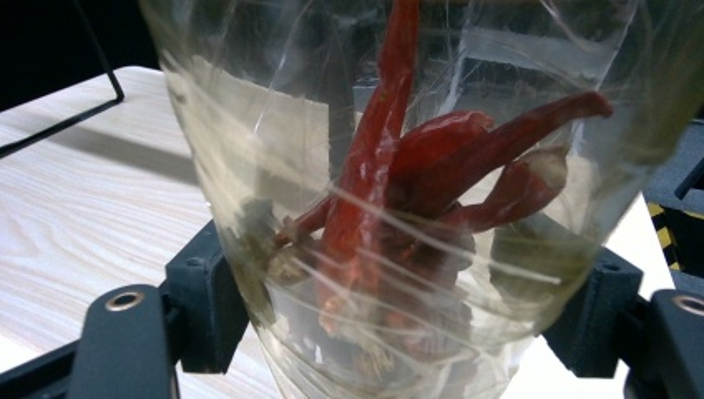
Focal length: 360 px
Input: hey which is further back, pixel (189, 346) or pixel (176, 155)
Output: pixel (176, 155)
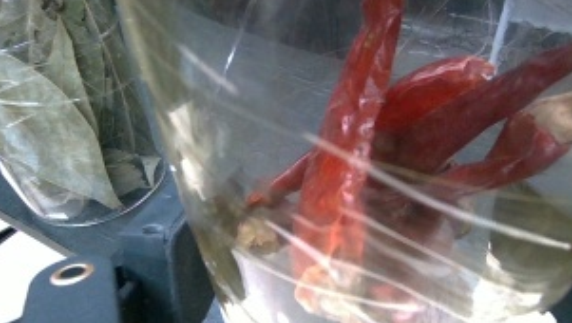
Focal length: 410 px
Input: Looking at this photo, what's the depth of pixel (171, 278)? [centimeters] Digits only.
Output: 7.3
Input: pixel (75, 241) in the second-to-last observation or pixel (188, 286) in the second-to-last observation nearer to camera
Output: pixel (188, 286) in the second-to-last observation
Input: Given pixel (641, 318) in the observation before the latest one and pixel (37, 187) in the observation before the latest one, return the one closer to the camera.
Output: pixel (641, 318) in the observation before the latest one
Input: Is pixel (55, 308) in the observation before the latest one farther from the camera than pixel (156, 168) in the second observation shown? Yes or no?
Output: Yes
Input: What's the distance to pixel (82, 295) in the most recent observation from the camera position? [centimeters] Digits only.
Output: 6.2
